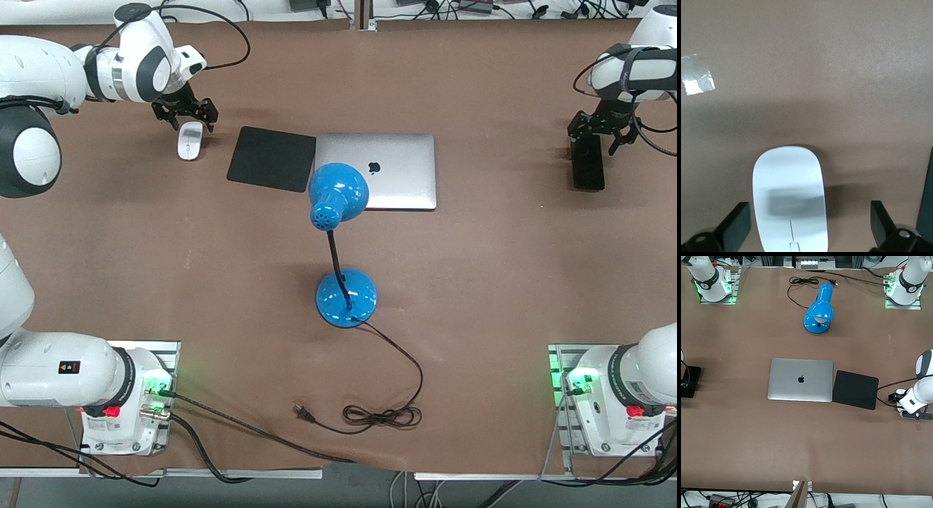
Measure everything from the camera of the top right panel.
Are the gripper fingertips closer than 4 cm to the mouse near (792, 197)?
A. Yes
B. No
A.
